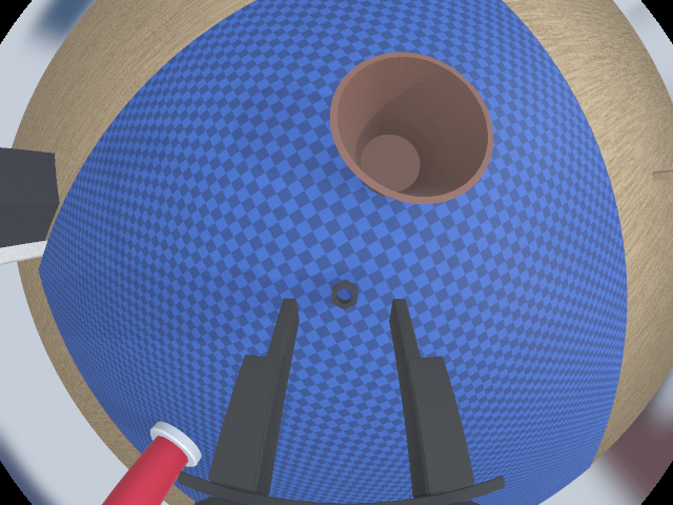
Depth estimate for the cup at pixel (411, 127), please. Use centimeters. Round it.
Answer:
roughly 15 cm
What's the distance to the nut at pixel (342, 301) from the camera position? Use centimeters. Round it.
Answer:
roughly 19 cm
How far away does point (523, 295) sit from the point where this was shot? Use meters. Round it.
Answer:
roughly 0.18 m
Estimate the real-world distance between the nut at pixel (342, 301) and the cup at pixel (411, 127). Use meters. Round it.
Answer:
roughly 0.14 m
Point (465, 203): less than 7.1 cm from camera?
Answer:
no
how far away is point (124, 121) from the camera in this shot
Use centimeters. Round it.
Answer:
roughly 19 cm
